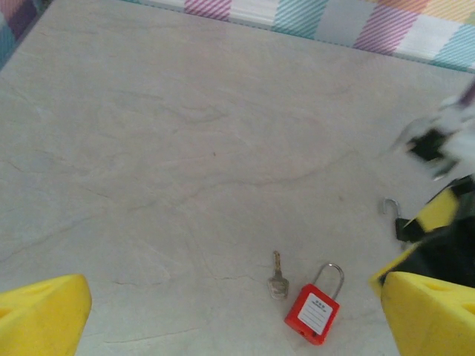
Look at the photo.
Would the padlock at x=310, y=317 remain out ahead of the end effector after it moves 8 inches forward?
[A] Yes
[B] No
[B] No
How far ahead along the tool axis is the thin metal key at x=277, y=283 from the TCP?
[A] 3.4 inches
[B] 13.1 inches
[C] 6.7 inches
[C] 6.7 inches
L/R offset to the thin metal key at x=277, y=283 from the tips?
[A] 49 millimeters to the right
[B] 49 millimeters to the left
[A] 49 millimeters to the right
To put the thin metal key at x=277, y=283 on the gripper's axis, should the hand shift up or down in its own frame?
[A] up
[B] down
[B] down
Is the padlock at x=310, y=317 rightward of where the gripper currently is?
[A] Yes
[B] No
[A] Yes
